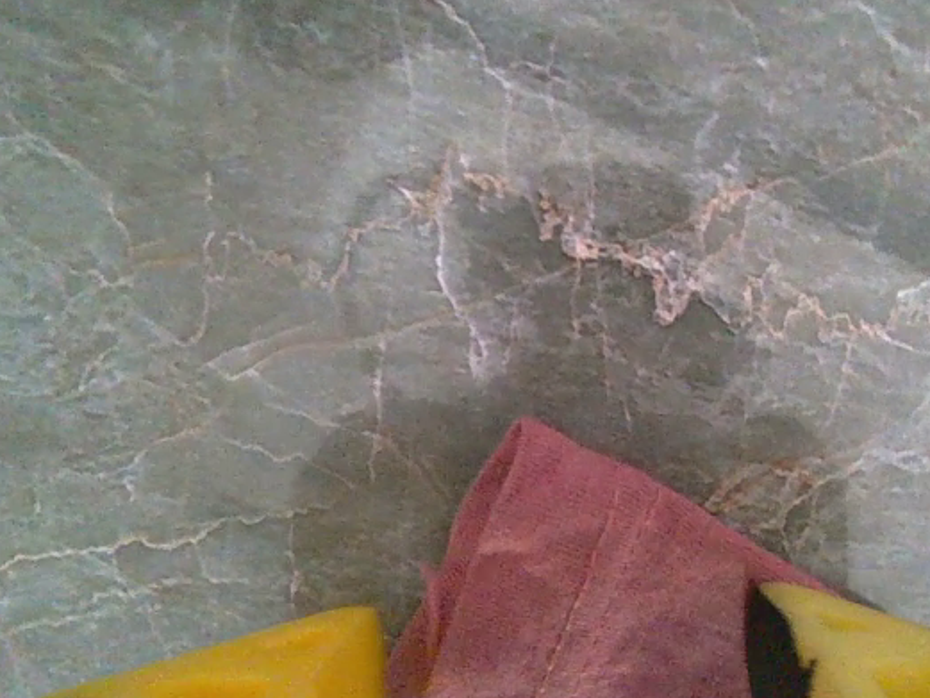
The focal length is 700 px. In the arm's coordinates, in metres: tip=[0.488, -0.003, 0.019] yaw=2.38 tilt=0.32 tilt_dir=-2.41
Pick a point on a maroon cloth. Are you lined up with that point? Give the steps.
Maroon cloth: at (572, 647)
Where the gripper would land: (562, 622)
Gap right in the picture ~ 0.001 m
Gap up in the picture ~ -0.003 m
Picture right, in the arm's axes = (cos(yaw), sin(yaw)) = (cos(2.38), sin(2.38)) = (-0.724, 0.690)
Picture up, in the arm's axes = (-sin(yaw), cos(yaw)) = (-0.690, -0.724)
Move = gap right * picture right + gap up * picture up = 0.001 * (-0.724, 0.690) + (-0.003) * (-0.690, -0.724) = (0.001, 0.003) m
New position = tip + move = (0.488, -0.003) + (0.001, 0.003) = (0.489, 0.000) m
Distance to move = sqrt(0.001**2 + 0.003**2) = 0.003 m
Lined up (within 0.02 m)? 0.003 < 0.02, so yes
